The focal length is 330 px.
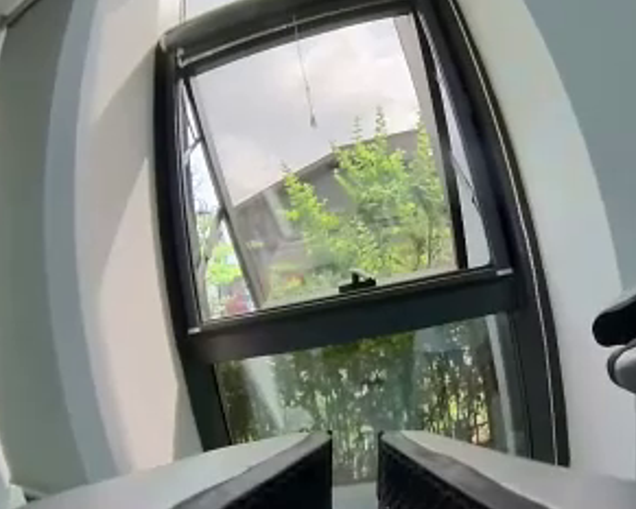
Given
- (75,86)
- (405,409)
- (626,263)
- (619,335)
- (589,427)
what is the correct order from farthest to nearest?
1. (405,409)
2. (75,86)
3. (589,427)
4. (626,263)
5. (619,335)

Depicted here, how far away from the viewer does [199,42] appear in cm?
81.5

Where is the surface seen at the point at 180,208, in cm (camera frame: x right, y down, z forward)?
(-32.3, -10.9, 75.9)

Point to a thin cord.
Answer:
(304,75)

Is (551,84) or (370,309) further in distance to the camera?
(370,309)

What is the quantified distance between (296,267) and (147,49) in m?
0.703

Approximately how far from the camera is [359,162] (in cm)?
82.0

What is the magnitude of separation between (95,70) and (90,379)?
1.907 ft

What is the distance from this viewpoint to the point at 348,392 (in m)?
0.787

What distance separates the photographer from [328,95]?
0.845 m

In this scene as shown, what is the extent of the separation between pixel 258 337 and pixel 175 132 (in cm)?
54.3

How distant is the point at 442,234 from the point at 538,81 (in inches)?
16.67

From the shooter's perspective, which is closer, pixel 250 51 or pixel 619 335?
pixel 619 335

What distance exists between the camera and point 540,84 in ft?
1.326

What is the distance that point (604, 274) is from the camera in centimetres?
34.4

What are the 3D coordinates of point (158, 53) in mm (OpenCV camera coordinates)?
(-450, -555, 817)

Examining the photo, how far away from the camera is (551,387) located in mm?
507

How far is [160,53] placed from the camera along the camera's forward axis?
0.819 metres
